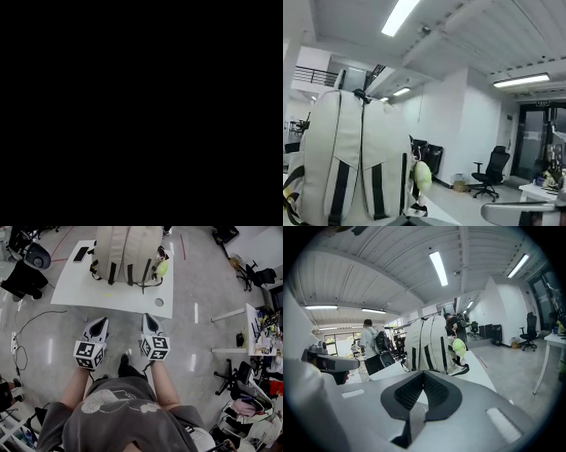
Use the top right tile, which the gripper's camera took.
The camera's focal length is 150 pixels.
[request] What depth does the camera see the spot at pixel (543, 108) at? In feet, please. Roughly is fine. Return JSON.
[reply] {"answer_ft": 14}
[request] what depth is the spot at pixel (437, 109) at
In feet, please. Roughly is fine. Return JSON.
[reply] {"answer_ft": 14}
[request] Given the backpack at pixel (348, 157) and the spot at pixel (369, 19), return the one closer to the camera. Return JSON.
[reply] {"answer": "backpack at pixel (348, 157)"}
